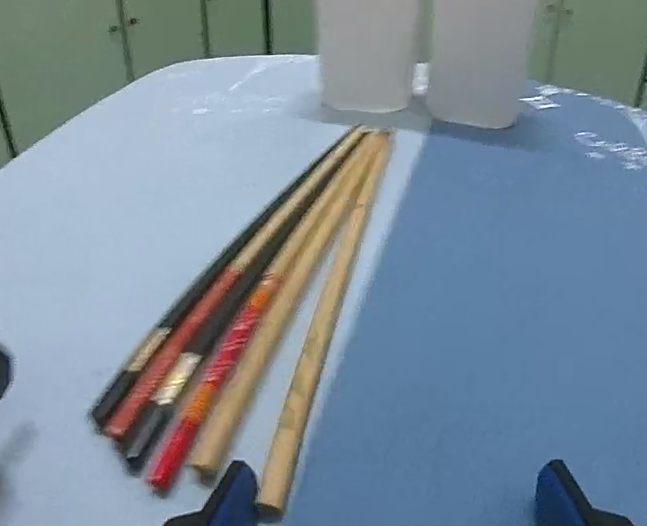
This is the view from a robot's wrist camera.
the camera and the chopsticks at pixel x=270, y=296 less than 14 centimeters apart?
A. Yes
B. No
B
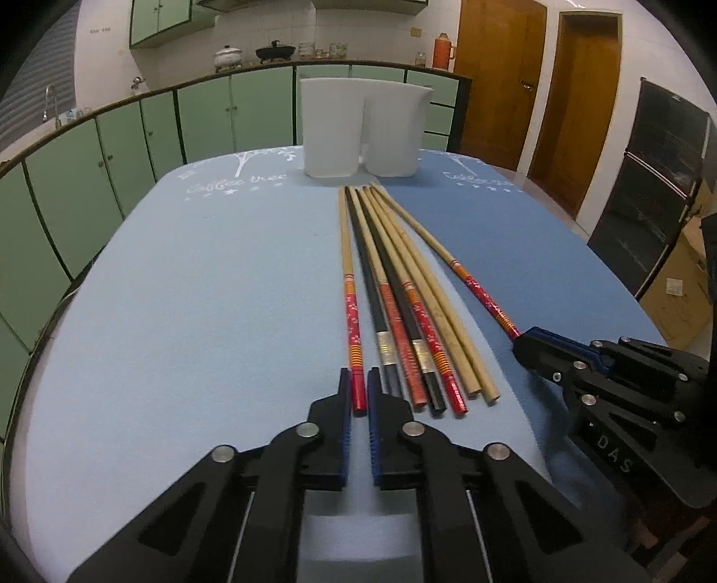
the camera and the white two-compartment holder at pixel x=361, y=128 less than 10 centimeters apart?
A. Yes
B. No
B
